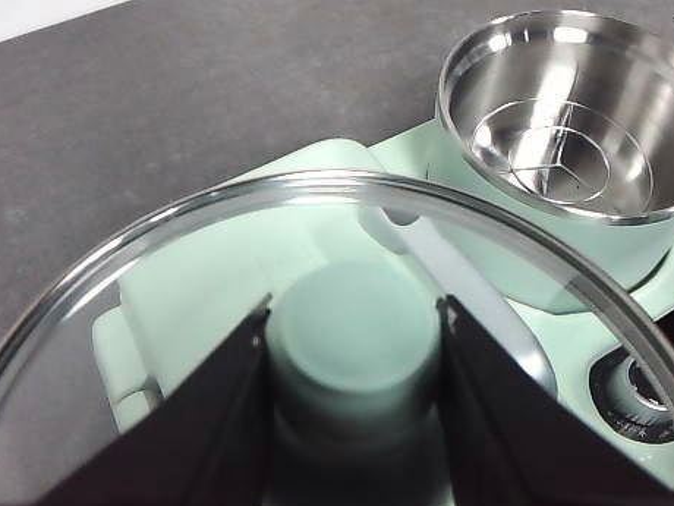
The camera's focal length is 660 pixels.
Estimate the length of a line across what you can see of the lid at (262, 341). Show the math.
True span: about 14.8 cm
Opposite edges: (6, 341), (665, 341)
Apparent span = 665 - 6 = 659 px
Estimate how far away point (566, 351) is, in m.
0.358
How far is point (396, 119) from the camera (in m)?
0.543
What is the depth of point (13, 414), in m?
0.139
